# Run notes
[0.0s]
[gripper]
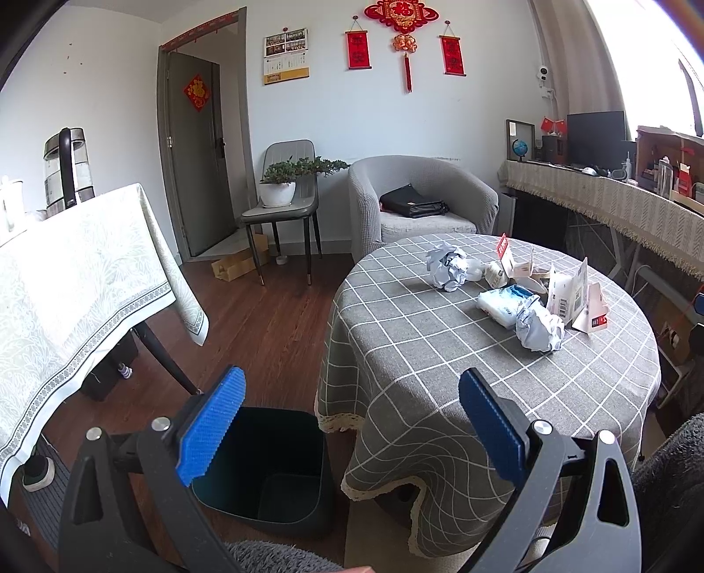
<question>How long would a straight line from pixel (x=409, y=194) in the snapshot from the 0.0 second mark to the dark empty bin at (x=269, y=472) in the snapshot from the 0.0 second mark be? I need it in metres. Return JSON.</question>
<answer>{"answer_m": 1.49}</answer>
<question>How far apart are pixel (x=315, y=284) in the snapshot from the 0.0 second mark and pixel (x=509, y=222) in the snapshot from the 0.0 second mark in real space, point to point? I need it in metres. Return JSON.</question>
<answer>{"answer_m": 1.26}</answer>
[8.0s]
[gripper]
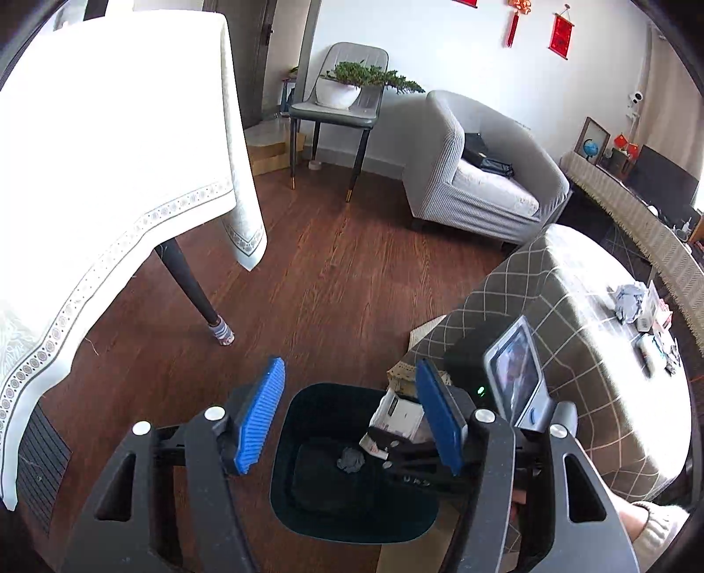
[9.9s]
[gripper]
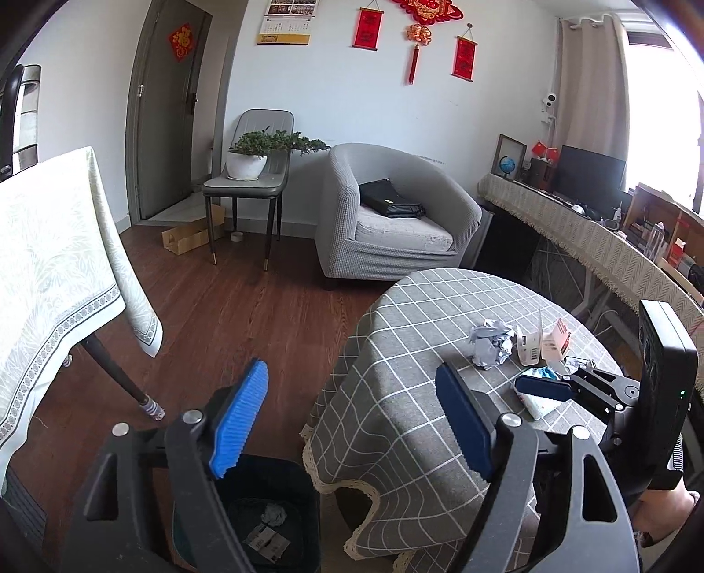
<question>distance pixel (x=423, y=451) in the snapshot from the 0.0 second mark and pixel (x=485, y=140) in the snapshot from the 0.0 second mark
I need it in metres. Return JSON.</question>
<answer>{"answer_m": 1.89}</answer>
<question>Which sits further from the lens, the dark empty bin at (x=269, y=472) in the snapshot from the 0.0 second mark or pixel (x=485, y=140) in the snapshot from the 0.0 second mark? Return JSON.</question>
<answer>{"answer": "pixel (x=485, y=140) in the snapshot from the 0.0 second mark"}</answer>
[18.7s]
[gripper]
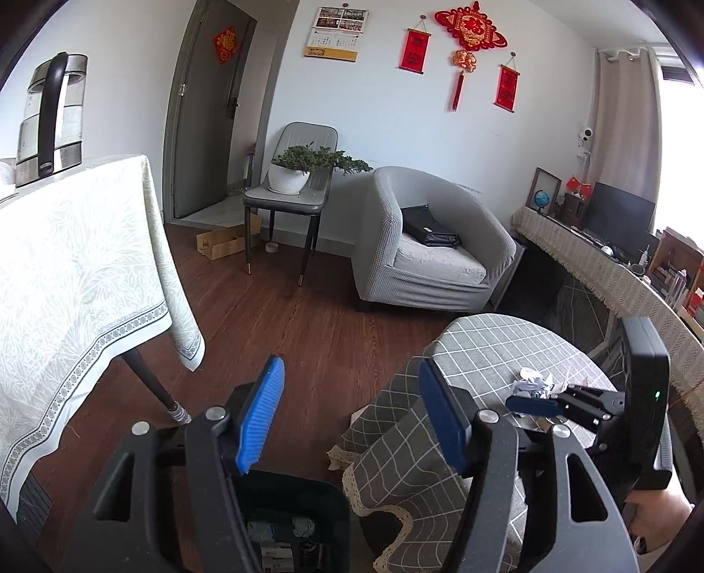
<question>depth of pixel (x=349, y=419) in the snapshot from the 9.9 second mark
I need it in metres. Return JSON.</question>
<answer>{"answer_m": 0.26}</answer>
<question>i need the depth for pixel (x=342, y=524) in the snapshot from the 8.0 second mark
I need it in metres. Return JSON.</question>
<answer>{"answer_m": 0.40}</answer>
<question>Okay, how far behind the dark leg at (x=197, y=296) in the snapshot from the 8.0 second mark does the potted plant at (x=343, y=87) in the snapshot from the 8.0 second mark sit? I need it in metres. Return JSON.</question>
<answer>{"answer_m": 0.48}</answer>
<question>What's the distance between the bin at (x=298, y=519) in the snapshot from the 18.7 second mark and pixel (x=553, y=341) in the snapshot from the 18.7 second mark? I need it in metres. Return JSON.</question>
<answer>{"answer_m": 0.71}</answer>
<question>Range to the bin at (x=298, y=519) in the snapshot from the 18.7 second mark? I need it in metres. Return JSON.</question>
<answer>{"answer_m": 0.47}</answer>
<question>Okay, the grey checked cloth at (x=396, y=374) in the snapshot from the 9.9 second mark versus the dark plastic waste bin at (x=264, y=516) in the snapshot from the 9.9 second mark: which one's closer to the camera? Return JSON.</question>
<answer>{"answer": "grey checked cloth"}</answer>
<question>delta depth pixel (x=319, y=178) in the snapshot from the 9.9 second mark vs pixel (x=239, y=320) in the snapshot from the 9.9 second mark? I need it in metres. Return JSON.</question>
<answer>{"answer_m": 0.52}</answer>
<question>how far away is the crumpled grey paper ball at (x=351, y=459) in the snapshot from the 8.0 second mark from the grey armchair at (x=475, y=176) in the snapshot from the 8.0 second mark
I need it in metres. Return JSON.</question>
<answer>{"answer_m": 1.06}</answer>
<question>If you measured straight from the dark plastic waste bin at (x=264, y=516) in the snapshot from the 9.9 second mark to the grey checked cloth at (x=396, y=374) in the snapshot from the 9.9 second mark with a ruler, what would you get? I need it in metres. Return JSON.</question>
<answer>{"answer_m": 0.52}</answer>
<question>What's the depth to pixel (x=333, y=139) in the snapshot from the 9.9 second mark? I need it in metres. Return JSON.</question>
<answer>{"answer_m": 1.42}</answer>
